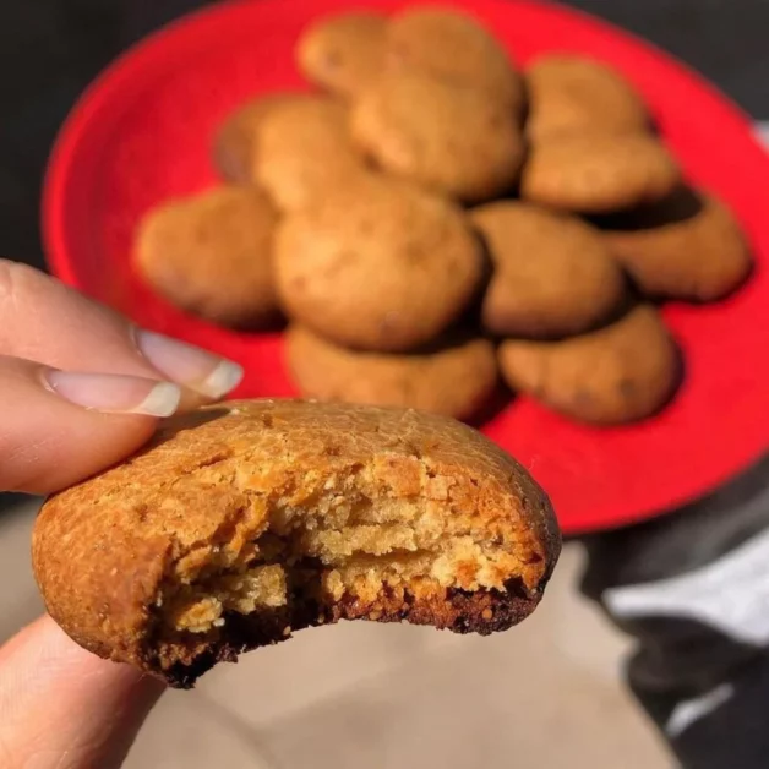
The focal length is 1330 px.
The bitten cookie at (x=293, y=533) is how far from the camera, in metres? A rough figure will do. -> 0.15m
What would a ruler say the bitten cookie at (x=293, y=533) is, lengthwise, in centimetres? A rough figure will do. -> 6cm
